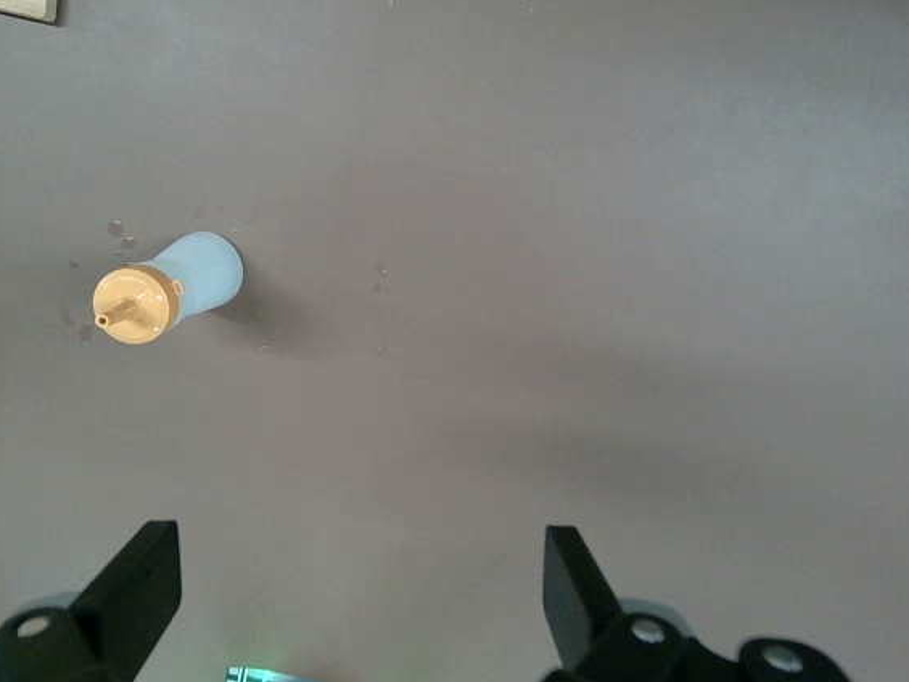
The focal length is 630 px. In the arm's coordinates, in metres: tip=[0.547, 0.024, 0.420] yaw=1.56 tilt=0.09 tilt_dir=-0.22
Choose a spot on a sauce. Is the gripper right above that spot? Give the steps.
Sauce: at (166, 295)
Spot straight below the gripper: (400, 283)
Gap right in the image ≈ -0.154 m
Gap up in the image ≈ 0.020 m
Image right, in the arm's axes = (cos(yaw), sin(yaw)) = (cos(1.56), sin(1.56)) = (0.011, 1.000)
Image up, in the arm's axes = (-sin(yaw), cos(yaw)) = (-1.000, 0.011)
Move = gap right * image right + gap up * image up = -0.154 * (0.011, 1.000) + 0.020 * (-1.000, 0.011) = (-0.022, -0.154) m
Goal = tip + move = (0.547, 0.024) + (-0.022, -0.154) = (0.525, -0.130) m
Distance to move = sqrt((-0.022)^2 + (-0.154)^2) = 0.156 m
Lined up (within 0.02 m)? 0.156 >= 0.02, so no
